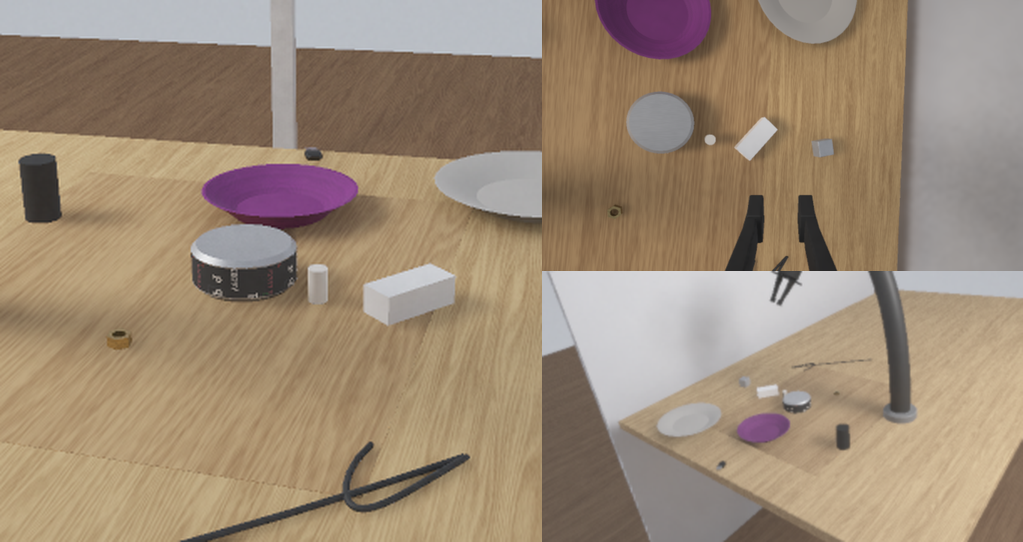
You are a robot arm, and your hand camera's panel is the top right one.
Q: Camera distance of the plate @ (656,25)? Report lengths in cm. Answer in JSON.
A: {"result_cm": 38.3}
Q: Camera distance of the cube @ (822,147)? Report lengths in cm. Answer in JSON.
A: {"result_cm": 44.6}
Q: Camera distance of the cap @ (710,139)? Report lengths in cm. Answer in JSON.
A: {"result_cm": 38.6}
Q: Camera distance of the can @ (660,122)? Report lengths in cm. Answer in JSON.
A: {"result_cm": 35.8}
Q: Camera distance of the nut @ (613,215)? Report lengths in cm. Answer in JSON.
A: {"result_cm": 36.7}
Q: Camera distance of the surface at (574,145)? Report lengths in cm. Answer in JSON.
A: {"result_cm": 35.6}
